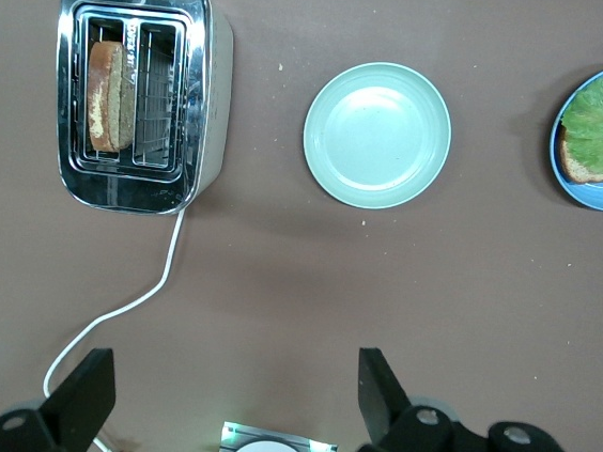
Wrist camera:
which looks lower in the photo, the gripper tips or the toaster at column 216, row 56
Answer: The gripper tips are lower in the photo.
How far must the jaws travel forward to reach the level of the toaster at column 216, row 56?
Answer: Still 11.6 inches.
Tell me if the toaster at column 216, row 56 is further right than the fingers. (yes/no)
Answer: No
